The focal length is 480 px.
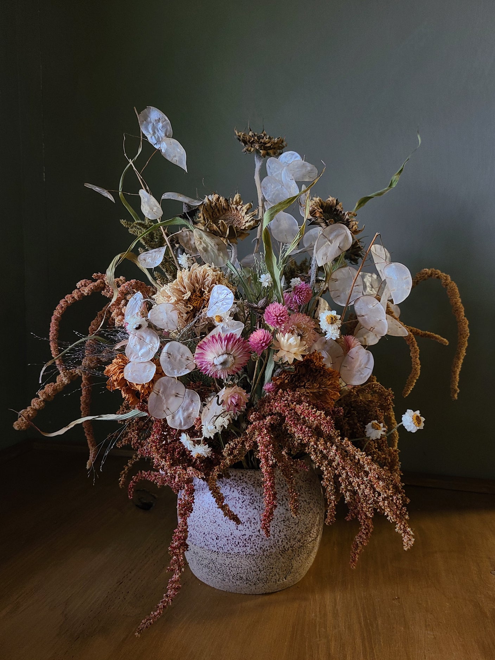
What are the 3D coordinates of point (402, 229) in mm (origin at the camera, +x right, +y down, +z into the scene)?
(392, -255, 1208)

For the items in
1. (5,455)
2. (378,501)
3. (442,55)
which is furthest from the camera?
(5,455)

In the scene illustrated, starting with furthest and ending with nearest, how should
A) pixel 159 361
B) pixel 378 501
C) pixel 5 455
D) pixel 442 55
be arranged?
pixel 5 455 > pixel 442 55 > pixel 159 361 > pixel 378 501

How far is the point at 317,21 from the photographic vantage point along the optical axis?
1.21 metres

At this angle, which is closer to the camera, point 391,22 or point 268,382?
point 268,382

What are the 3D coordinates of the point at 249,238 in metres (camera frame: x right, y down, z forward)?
(0.00, -0.25, 1.29)

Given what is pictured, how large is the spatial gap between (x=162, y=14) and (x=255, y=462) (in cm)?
122

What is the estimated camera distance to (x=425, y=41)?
1149mm

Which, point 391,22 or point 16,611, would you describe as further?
point 391,22

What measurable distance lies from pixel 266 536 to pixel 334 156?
952 millimetres

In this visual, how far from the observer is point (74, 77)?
53.4 inches

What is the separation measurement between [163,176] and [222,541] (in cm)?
97

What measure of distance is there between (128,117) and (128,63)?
14 cm

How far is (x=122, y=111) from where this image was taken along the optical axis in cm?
134

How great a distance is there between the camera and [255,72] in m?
1.26

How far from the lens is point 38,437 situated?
4.80 ft

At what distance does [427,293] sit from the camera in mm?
1204

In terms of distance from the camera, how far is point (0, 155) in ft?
4.33

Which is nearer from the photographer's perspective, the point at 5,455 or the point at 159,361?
the point at 159,361

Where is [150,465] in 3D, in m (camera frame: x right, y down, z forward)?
(-0.27, 0.38, 1.34)

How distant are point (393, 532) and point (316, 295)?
22.8 inches

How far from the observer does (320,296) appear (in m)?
0.83

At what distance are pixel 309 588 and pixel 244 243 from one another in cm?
84
